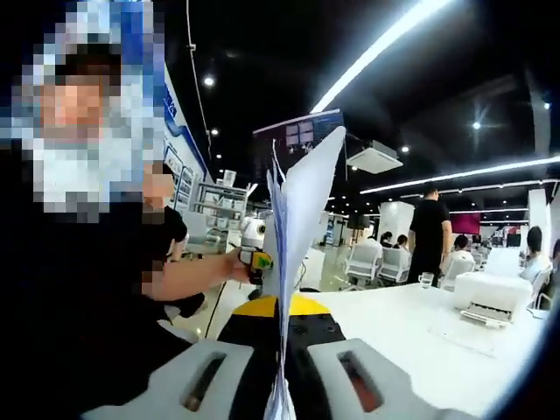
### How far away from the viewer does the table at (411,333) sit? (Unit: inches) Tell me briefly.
Around 13.4 inches.

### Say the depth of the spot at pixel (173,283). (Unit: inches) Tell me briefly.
It's 14.1 inches away.

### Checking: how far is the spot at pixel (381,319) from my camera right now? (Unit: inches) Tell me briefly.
Approximately 18.1 inches.

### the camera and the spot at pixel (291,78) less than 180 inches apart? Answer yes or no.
yes

